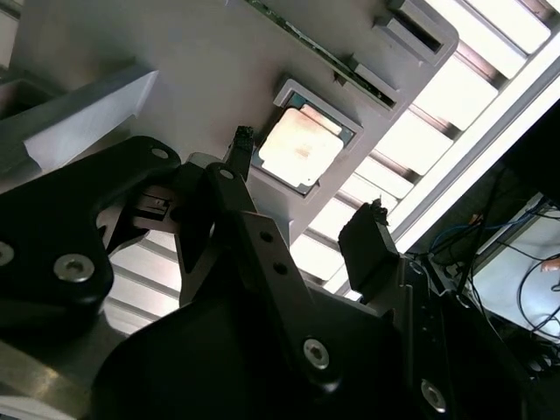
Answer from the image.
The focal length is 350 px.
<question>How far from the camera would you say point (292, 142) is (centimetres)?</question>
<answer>Its depth is about 21.5 centimetres.</answer>
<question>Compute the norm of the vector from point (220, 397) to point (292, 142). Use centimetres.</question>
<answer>Straight line: 17.5 centimetres.</answer>
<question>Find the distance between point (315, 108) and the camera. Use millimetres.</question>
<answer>It's 208 millimetres away.</answer>
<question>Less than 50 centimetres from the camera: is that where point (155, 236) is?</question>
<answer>yes</answer>
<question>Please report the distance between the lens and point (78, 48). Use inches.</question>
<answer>The camera is 8.0 inches from point (78, 48).</answer>
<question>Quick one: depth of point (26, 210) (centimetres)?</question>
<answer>6.7 centimetres from the camera.</answer>
